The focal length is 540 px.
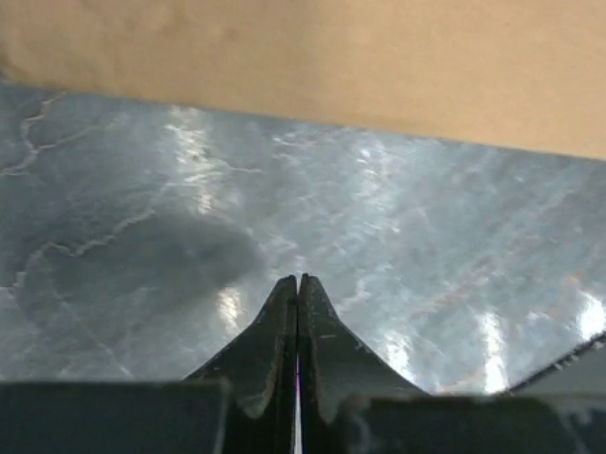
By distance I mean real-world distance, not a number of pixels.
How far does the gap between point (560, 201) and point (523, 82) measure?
6.1cm

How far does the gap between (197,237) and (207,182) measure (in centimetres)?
1.6

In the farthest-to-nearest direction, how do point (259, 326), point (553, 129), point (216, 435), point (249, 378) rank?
point (553, 129)
point (259, 326)
point (249, 378)
point (216, 435)

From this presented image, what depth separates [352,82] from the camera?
6.38 inches

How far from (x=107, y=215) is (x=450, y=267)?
0.417 ft

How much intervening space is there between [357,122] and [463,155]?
5.0cm

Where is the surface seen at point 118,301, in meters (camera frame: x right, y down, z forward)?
(-0.050, 0.020, 0.145)

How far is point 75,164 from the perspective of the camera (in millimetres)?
132

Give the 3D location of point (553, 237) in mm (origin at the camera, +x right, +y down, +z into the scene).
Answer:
(109, 4, 232)

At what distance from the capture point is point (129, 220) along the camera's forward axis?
0.463 ft

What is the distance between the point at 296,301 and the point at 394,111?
0.077 m

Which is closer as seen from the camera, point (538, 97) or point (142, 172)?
point (142, 172)

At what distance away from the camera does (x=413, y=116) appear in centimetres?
17.7

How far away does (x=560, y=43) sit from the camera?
0.653ft

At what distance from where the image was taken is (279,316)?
0.113 metres

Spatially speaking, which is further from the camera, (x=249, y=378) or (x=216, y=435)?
(x=249, y=378)

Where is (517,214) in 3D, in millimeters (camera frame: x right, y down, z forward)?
(87, -5, 217)

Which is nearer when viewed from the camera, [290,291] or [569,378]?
[290,291]

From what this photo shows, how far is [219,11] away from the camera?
0.451 feet

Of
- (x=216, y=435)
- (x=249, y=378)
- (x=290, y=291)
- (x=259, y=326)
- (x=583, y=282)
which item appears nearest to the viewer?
(x=216, y=435)

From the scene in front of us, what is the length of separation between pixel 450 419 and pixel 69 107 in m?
0.122

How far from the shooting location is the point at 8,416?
0.033 meters

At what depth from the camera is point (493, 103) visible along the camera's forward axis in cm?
19.2
